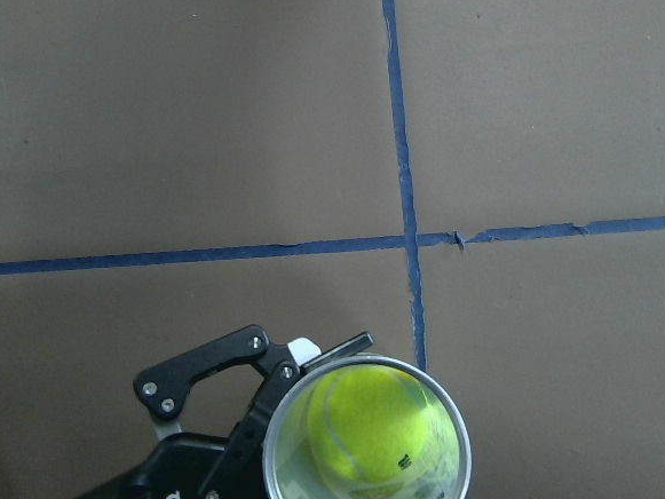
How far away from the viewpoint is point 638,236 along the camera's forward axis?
1.346ft

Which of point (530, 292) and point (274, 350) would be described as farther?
point (530, 292)

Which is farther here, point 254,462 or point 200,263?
point 200,263

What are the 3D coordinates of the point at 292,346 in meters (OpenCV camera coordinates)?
(-0.018, 0.044, 0.238)

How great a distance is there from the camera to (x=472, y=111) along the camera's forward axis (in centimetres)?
43.4

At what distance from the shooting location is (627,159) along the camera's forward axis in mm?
419

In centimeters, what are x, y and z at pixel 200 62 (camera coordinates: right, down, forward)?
(-11.4, -16.2, 45.6)

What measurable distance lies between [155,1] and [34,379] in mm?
339

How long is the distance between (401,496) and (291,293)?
220 millimetres

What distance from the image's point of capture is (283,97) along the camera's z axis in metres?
0.446

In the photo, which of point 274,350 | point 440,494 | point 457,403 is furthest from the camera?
point 457,403

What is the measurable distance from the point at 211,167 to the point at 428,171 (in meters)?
0.179

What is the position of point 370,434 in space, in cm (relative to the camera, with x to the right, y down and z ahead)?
(1.6, 8.0, 22.8)

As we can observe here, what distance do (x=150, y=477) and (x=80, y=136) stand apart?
338mm

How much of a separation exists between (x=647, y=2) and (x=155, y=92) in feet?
1.373

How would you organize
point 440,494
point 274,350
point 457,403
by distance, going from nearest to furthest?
1. point 440,494
2. point 274,350
3. point 457,403

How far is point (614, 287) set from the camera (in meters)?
0.405

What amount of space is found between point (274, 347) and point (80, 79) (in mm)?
355

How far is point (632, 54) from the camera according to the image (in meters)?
0.432

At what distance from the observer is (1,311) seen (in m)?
0.434

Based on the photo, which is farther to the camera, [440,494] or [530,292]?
[530,292]

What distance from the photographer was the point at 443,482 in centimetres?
21.7

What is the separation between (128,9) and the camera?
468 mm
